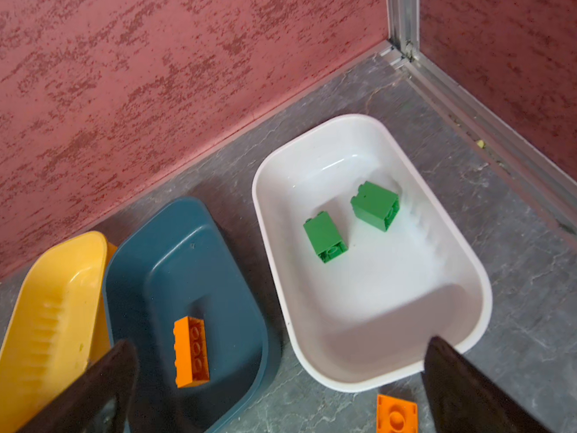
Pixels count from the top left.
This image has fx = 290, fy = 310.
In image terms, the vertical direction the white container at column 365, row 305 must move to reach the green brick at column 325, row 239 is up.
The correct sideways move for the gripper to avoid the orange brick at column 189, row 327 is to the right.
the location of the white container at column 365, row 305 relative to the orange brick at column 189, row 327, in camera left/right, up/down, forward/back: 19.3 centimetres right, 4.0 centimetres up and 4.3 centimetres back
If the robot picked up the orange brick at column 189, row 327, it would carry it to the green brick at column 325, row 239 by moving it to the right in the frame.
